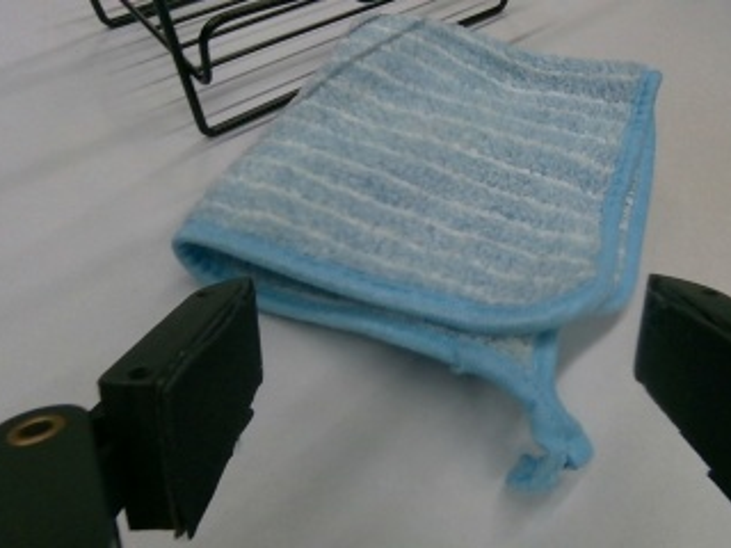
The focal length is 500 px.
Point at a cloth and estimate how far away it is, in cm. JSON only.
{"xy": [437, 195], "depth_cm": 18.2}
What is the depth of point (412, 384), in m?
0.164
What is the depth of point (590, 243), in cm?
17.0
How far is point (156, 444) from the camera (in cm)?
6.5
